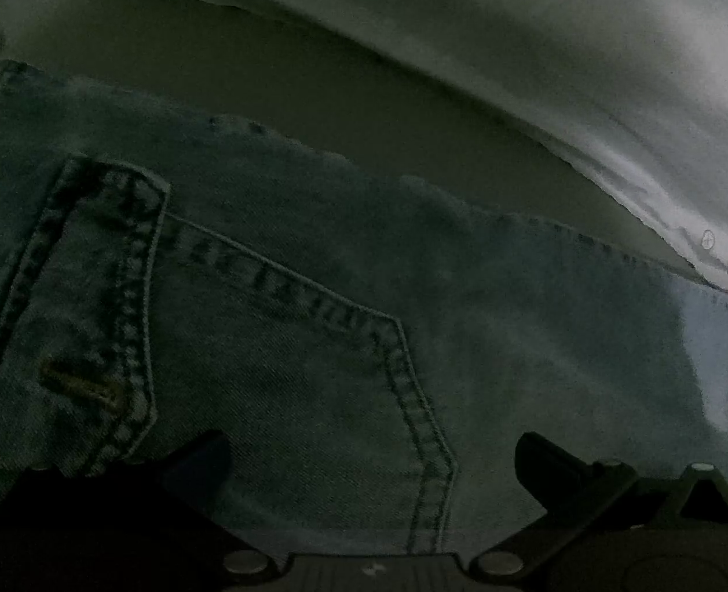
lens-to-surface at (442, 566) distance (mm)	57
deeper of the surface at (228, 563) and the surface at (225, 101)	surface at (225, 101)
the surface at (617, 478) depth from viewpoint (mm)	81
